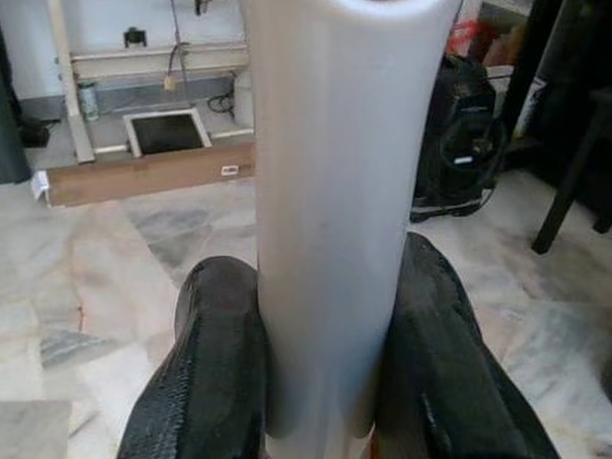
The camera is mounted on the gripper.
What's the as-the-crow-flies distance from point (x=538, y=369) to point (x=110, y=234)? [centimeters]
103.9
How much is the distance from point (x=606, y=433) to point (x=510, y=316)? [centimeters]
31.4
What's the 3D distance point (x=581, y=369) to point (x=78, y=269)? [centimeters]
113.2
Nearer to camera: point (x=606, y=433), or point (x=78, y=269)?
point (x=606, y=433)
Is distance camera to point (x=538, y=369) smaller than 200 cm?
yep
